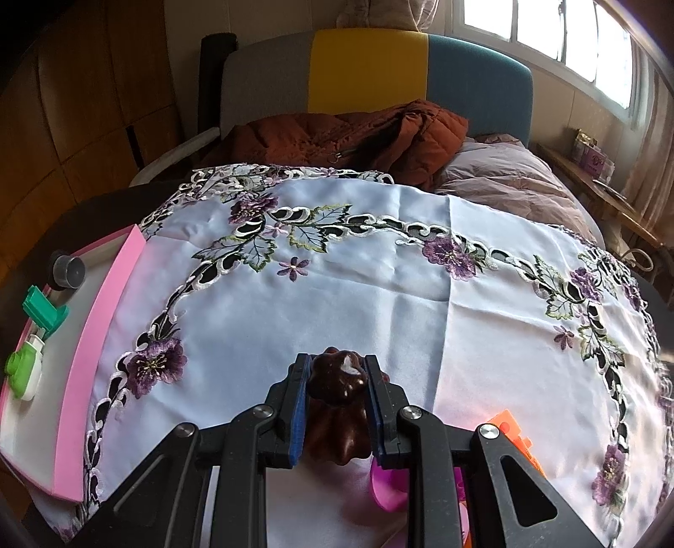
**Question:** Point to the white floral tablecloth, then give the depth in centimeters. Write "not visible" for anything that's not in the picture.
**Answer:** (x=379, y=274), 22 cm

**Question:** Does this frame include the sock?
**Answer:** No

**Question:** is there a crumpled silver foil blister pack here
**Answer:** No

**Question:** Find which of pixel (x=431, y=213) and pixel (x=401, y=377) lies farther from the camera.
**Answer:** My answer is pixel (x=431, y=213).

**Question:** Find a rust jacket. Give the pixel, then the depth in centimeters. Write "not visible" for anything that's not in the picture.
**Answer:** (x=346, y=135), 51 cm

